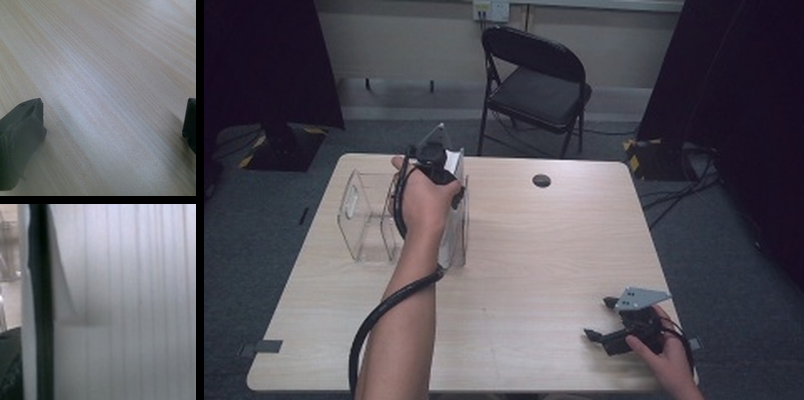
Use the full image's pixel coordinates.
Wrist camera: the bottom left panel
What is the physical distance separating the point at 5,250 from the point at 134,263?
214 mm

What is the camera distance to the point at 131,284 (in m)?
0.066

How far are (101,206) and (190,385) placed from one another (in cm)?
3.5

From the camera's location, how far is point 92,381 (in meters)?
0.065

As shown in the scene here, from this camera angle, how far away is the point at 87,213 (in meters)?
0.067

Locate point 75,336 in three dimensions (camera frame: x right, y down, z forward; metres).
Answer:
(-0.004, 0.006, 0.066)

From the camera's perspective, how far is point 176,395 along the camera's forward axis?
6.6cm

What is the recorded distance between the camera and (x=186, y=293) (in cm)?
6.7

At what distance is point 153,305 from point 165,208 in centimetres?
1.7

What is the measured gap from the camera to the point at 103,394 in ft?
0.213

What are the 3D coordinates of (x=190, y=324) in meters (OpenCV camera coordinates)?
(0.016, 0.004, 0.067)

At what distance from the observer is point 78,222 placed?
0.066 meters

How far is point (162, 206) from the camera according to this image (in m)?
0.068
